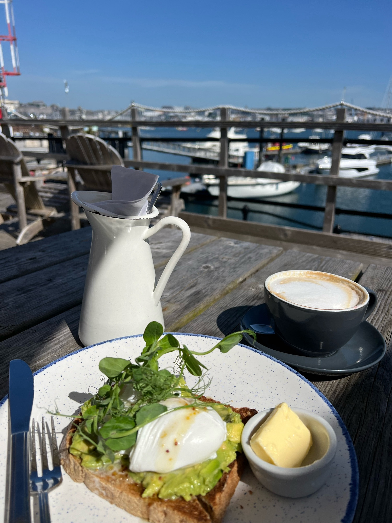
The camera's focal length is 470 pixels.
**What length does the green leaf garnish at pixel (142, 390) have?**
About 155 mm

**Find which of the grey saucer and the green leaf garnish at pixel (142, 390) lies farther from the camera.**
The grey saucer

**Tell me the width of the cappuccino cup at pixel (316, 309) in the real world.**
About 102 mm

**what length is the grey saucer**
About 142 mm

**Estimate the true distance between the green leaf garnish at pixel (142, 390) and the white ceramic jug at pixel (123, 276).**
About 141 mm

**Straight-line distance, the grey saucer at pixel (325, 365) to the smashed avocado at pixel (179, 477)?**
About 191 mm

